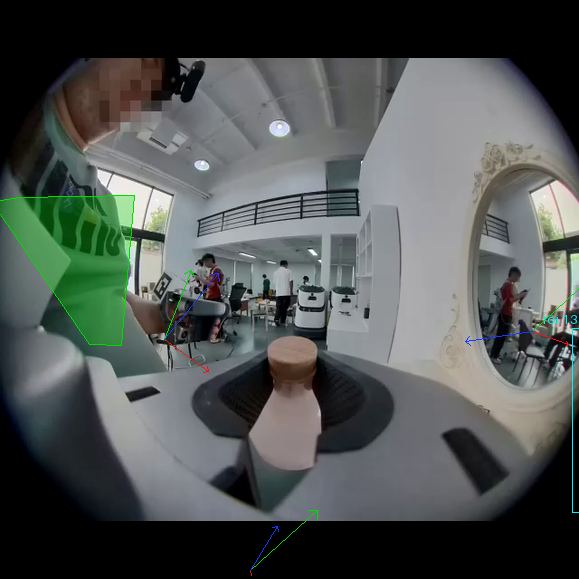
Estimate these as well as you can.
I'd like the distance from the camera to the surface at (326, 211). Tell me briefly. Approximately 337 centimeters.
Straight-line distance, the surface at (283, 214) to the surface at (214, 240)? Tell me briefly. Roughly 280 centimeters.
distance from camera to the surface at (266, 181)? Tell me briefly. I'd estimate 392 centimeters.
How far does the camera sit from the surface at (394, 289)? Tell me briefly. Looks like 100 centimeters.
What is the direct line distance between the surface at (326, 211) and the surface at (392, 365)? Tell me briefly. Approximately 364 centimeters.
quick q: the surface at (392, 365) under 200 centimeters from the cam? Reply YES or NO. YES
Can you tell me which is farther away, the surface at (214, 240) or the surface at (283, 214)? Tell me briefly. The surface at (214, 240) sits farther back.
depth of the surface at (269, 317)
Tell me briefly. The surface at (269, 317) sits about 402 centimeters away.
